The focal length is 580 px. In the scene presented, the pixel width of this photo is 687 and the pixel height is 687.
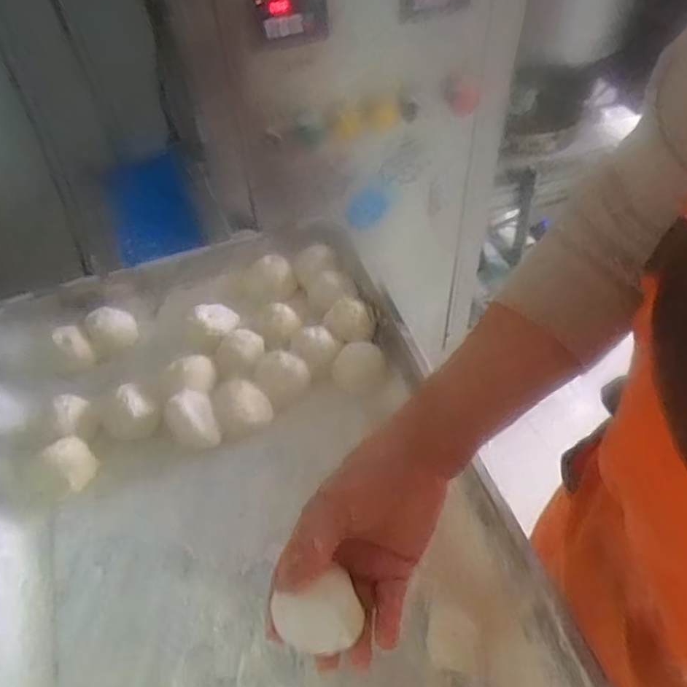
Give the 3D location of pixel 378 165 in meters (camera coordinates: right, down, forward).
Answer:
(0.055, -0.275, 0.905)

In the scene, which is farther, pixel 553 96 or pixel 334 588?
pixel 553 96

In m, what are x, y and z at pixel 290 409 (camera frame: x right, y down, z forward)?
(-0.046, 0.058, 0.508)

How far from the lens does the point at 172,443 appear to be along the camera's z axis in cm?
49.6

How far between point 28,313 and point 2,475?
0.525 feet

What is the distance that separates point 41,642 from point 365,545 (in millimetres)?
249

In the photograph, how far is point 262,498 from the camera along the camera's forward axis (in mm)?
474

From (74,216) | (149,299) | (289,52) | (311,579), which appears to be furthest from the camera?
(74,216)

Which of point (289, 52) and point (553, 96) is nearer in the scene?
point (289, 52)

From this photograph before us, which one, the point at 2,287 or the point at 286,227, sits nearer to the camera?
the point at 286,227

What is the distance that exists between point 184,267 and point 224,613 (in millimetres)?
335

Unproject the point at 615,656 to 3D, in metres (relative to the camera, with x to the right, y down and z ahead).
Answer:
(0.189, 0.217, 0.405)

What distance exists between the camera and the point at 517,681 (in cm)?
37.4

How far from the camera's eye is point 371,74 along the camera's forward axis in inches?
31.51

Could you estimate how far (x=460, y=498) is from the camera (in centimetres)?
42.8

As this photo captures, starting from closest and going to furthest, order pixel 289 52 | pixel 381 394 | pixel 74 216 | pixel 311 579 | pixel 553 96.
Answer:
pixel 311 579
pixel 381 394
pixel 289 52
pixel 553 96
pixel 74 216

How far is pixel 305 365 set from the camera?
1.702ft

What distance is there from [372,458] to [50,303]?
1.266 ft

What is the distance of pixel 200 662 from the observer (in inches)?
15.62

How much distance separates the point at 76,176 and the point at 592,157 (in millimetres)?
1253

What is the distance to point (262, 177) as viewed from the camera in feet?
2.735

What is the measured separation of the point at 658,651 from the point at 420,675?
14.8 cm

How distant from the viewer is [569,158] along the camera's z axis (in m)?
1.292
